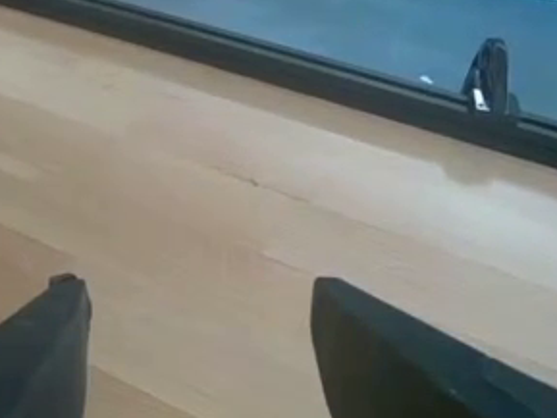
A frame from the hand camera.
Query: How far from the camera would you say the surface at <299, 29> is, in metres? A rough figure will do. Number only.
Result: 2.16
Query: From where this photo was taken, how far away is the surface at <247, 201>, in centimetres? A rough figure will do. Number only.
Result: 35
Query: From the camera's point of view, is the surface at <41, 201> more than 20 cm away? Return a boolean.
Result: True
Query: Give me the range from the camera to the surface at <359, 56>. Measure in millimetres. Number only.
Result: 2073
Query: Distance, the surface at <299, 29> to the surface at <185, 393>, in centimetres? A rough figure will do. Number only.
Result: 203
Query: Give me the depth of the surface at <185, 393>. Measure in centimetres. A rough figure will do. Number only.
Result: 26
